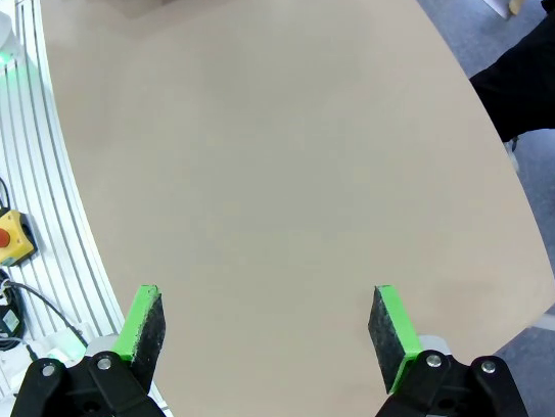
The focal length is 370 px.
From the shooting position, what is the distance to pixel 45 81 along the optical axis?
2.077 ft

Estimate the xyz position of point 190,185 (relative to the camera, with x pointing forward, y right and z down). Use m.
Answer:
(0.469, -0.112, -0.030)

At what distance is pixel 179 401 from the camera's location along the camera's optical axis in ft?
1.416

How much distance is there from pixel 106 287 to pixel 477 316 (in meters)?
0.596

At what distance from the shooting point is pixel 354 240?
469 millimetres

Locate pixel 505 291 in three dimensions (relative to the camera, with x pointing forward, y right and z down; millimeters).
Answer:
(468, 337, 123)

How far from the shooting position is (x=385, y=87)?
19.68 inches

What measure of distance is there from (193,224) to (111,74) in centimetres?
26.0

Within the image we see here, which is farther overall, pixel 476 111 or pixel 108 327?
pixel 108 327

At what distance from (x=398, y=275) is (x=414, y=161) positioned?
15.6 centimetres

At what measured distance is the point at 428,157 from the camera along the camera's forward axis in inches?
19.25

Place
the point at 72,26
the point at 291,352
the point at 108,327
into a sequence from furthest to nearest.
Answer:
the point at 108,327 → the point at 72,26 → the point at 291,352

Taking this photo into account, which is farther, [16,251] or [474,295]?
[16,251]

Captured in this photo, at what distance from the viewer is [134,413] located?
0.076 metres

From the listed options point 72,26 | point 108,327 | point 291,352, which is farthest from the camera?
point 108,327

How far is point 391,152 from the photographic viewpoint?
48.7cm

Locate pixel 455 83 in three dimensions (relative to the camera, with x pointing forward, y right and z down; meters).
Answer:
(0.509, 0.276, -0.194)

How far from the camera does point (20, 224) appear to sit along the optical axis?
559 millimetres

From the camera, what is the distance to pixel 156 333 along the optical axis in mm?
126

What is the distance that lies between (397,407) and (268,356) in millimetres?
392

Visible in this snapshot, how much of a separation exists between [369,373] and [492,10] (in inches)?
78.49

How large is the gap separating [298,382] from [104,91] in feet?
1.592
